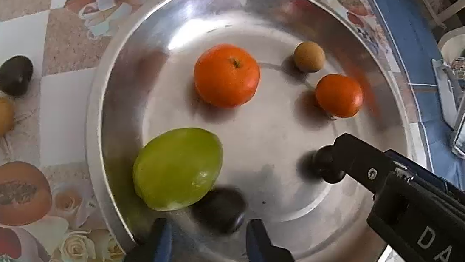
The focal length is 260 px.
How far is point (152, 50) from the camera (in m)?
0.149
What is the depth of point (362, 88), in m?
0.192
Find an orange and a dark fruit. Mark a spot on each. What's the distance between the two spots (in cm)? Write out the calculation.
Orange: at (226, 72), depth ~ 13.9 cm
Dark fruit: at (13, 76), depth ~ 12.4 cm
Difference in the image plane ~ 13.0 cm
Depth difference = 13.9 - 12.4 = 1.5 cm
Total distance = sqrt(difference in the image plane**2 + depth difference**2) = sqrt(13.0**2 + 1.5**2) = 13.1 cm
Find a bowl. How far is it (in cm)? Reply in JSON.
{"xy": [143, 94], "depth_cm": 15.1}
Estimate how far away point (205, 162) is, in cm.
12.9
